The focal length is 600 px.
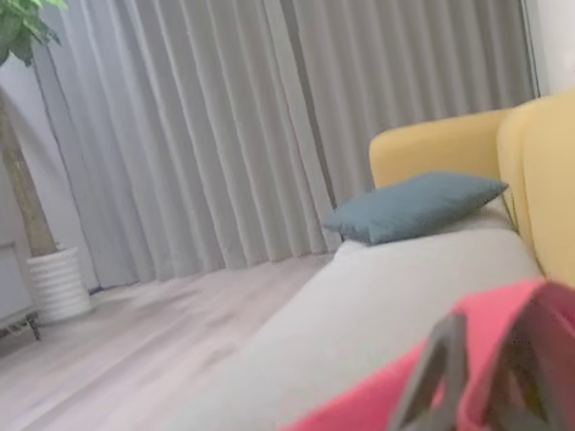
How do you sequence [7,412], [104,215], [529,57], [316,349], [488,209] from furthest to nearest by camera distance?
[104,215] > [529,57] > [7,412] > [488,209] > [316,349]

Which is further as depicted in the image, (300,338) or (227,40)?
(227,40)

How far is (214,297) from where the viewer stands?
3.349m

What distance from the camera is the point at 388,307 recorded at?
39.77 inches

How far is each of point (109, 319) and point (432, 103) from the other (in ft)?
7.069

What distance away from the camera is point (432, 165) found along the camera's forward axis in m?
2.838

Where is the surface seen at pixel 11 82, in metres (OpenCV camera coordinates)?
(-1.514, -0.739, 4.115)

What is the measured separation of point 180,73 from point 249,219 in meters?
0.953

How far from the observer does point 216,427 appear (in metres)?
0.747

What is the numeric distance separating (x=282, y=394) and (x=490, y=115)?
94.04 inches

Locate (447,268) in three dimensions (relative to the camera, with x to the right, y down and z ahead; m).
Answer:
(0.323, 0.105, 1.220)

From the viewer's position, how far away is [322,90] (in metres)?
3.874

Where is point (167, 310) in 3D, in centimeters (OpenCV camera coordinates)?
(-58.0, 48.8, 329.8)

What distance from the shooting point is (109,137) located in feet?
14.048

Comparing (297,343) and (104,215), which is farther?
(104,215)

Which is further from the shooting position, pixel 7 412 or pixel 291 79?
pixel 291 79

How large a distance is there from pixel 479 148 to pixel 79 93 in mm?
2632

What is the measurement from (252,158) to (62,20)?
4.493ft

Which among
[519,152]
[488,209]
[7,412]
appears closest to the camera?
[519,152]

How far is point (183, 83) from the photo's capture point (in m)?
4.099

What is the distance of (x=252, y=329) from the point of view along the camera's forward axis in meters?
2.539

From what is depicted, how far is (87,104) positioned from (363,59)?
1.733 m

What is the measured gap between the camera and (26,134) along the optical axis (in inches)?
161.95
